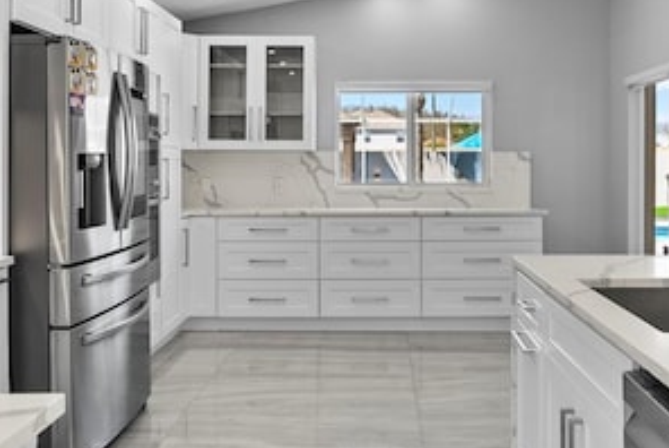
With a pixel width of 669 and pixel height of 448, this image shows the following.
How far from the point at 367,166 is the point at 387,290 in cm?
114

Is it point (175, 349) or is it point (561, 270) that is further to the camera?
point (175, 349)

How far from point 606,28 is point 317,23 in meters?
2.38

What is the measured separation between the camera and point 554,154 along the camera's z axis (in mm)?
6039

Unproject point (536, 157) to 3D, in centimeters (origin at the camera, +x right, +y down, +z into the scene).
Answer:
(167, -55, 605)

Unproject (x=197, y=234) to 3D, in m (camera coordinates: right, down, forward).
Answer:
(-0.99, 0.06, 5.61)

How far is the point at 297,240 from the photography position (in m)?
5.62

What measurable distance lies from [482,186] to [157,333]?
9.12ft

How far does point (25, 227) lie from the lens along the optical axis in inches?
118

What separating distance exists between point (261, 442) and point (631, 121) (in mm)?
3715

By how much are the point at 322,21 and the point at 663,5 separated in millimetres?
2668

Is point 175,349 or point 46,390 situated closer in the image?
point 46,390

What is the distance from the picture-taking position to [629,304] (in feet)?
7.29

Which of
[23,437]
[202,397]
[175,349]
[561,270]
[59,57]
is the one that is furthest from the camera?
[175,349]

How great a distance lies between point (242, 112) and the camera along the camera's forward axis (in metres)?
5.87

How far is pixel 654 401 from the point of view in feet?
4.36

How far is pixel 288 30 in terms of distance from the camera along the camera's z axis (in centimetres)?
611

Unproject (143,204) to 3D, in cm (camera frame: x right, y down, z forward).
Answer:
(-93, -10, 377)

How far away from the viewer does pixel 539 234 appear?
17.9 feet

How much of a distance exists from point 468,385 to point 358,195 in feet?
7.56

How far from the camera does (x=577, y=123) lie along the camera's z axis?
19.7 ft

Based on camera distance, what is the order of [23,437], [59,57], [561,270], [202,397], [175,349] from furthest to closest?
[175,349]
[202,397]
[59,57]
[561,270]
[23,437]
